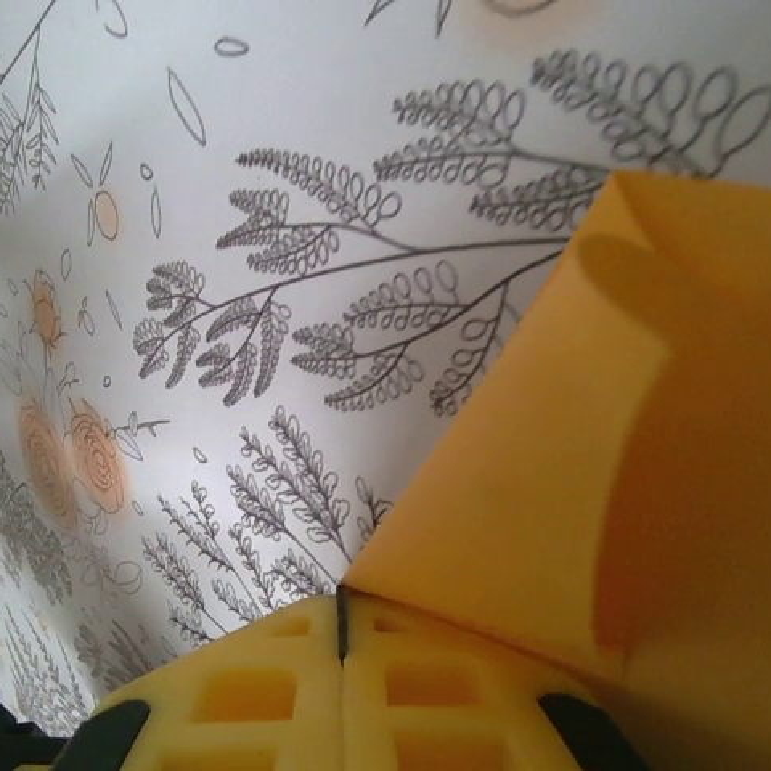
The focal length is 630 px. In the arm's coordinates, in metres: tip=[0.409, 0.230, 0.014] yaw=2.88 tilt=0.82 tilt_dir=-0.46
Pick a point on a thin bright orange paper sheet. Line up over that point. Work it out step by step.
Thin bright orange paper sheet: pixel (625, 513)
Where the gripper would land: (354, 617)
Offset right in the picture ≈ 0.038 m
Offset up in the picture ≈ 0.034 m
Picture right, in the arm's axes = (cos(yaw), sin(yaw)) = (cos(2.88), sin(2.88)) = (-0.966, 0.259)
Picture up, in the arm's axes = (-sin(yaw), cos(yaw)) = (-0.259, -0.966)
Move = offset right × picture right + offset up × picture up = 0.038 × (-0.966, 0.259) + 0.034 × (-0.259, -0.966) = (-0.046, -0.023) m
Goal = tip + move = (0.409, 0.230) + (-0.046, -0.023) = (0.363, 0.207) m
Length of the move = √((-0.046)² + (-0.023)²) = 0.051 m
Lined up before the move (within 0.02 m)? 0.051 ≥ 0.02, so no
